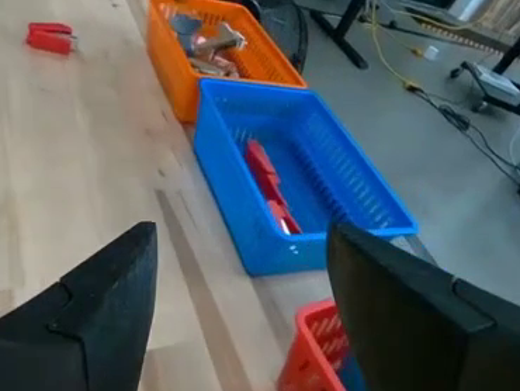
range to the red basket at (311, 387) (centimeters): 20.9
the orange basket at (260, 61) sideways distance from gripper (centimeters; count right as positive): 4.2
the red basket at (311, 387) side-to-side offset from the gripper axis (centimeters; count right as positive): 3.8
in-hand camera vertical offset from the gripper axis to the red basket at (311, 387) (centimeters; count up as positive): -11.6
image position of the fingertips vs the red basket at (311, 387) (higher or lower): higher
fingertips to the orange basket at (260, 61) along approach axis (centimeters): 36.0
